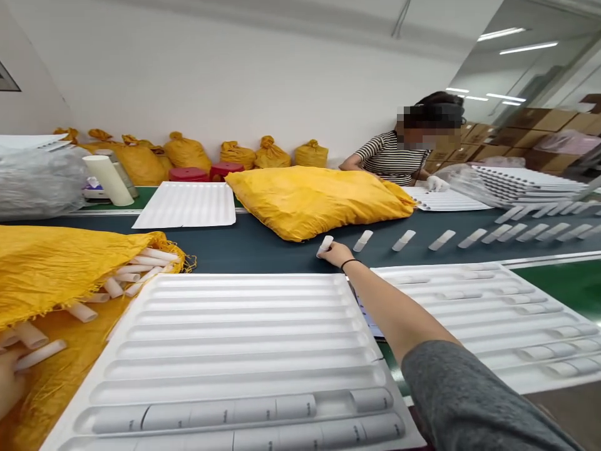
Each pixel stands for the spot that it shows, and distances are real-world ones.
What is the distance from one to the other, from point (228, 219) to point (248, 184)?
176 millimetres

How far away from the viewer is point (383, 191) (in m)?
0.762

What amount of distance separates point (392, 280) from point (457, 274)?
212 millimetres

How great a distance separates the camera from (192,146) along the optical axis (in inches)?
73.45

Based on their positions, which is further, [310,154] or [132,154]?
[310,154]

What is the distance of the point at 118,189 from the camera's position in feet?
2.014

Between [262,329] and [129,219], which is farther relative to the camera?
[129,219]

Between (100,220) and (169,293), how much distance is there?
55.2cm

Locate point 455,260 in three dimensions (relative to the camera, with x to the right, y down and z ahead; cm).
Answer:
(51.5, 15.5, 72.8)

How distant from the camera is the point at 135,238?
40.7cm

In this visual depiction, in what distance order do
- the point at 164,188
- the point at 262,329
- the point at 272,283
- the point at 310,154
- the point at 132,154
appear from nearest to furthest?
the point at 262,329, the point at 272,283, the point at 164,188, the point at 132,154, the point at 310,154

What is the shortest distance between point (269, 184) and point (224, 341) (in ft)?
1.761

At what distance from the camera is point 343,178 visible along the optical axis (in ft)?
2.406

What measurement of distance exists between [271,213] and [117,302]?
17.83 inches

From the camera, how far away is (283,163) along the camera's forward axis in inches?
86.06

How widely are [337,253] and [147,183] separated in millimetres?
1840

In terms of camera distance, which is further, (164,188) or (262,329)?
(164,188)

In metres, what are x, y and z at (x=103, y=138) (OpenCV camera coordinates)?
(-1.818, -1.076, 1.622)

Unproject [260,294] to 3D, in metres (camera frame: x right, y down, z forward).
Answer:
(-0.086, 0.195, 0.408)

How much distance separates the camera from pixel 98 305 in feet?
1.126

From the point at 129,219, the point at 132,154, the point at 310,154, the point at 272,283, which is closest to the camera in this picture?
the point at 272,283

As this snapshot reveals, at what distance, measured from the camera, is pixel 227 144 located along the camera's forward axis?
2.078 metres

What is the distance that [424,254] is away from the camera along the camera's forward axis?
0.717 m
